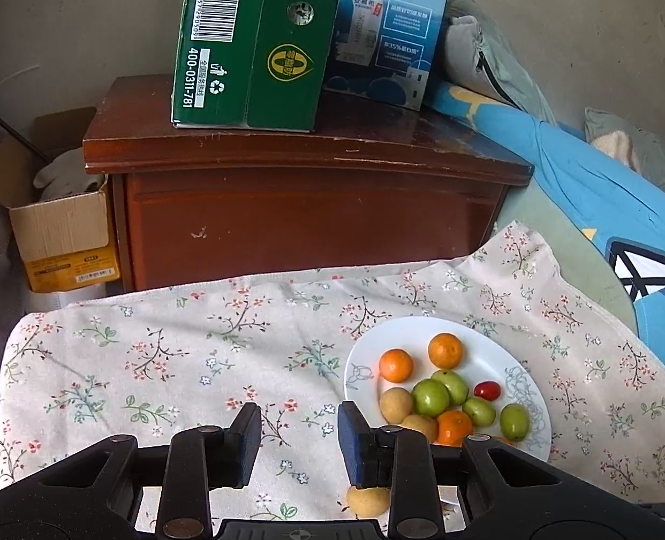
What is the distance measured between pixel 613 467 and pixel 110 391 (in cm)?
47.3

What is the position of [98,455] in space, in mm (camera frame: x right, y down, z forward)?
(-55, 43, 76)

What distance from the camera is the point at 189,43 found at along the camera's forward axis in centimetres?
24.4

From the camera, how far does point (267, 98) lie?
28.8 cm

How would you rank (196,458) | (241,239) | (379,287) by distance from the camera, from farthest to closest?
(379,287) > (241,239) > (196,458)

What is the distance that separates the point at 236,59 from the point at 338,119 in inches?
5.96

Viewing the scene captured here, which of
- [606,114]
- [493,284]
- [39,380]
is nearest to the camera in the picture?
[39,380]

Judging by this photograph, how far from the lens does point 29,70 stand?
0.46 m

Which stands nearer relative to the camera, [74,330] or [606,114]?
[74,330]

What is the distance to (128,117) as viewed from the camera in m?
0.30

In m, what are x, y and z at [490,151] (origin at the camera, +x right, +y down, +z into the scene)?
(0.192, -0.148, 0.447)

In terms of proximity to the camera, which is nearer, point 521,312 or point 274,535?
point 274,535

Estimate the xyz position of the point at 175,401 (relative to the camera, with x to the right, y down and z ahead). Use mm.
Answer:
(-120, 99, 277)

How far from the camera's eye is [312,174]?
13.99 inches

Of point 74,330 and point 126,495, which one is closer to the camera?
point 126,495

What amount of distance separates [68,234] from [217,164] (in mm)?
241

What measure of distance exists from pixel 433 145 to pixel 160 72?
0.49 metres

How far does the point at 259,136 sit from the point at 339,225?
5.45 inches

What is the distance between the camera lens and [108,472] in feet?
0.22

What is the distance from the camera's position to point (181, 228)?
0.33 m

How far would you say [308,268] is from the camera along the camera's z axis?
42.7 cm

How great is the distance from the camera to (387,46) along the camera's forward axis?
0.52 m

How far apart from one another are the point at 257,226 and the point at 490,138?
364 mm
